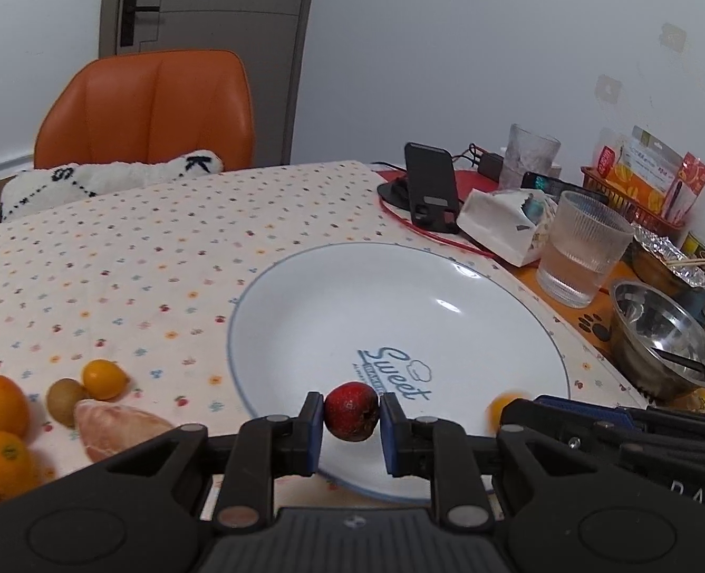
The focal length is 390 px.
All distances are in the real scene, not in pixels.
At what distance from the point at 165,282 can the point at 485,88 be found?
3.031ft

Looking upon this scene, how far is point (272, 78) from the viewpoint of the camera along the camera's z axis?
157.2cm

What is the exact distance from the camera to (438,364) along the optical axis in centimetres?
25.7

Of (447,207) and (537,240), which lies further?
(447,207)

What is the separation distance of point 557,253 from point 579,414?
276 mm

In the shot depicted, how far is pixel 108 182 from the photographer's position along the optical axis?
1.928 ft

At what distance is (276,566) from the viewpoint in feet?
0.141

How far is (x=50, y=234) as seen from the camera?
1.066ft

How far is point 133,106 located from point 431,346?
740mm

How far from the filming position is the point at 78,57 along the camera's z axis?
104.0 centimetres

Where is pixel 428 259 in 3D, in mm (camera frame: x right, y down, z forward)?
(59, -22, 304)

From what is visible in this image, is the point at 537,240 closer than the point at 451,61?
Yes

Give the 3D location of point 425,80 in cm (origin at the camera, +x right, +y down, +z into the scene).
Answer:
(21.5, -61.4, 104.0)

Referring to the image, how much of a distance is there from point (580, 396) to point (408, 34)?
3.858ft

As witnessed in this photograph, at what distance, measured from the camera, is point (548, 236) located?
369mm

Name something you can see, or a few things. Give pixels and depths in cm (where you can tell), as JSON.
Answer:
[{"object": "orange fruit", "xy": [501, 408]}, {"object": "steel bowl", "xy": [666, 338], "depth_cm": 31.0}, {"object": "kiwi", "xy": [65, 400], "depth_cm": 16.6}, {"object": "red basket", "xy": [633, 207], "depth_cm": 53.7}, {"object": "ribbed glass", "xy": [582, 248]}, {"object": "small red fruit", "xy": [351, 410], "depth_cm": 14.4}]

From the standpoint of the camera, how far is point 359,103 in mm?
1319

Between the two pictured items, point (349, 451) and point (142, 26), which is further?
point (142, 26)
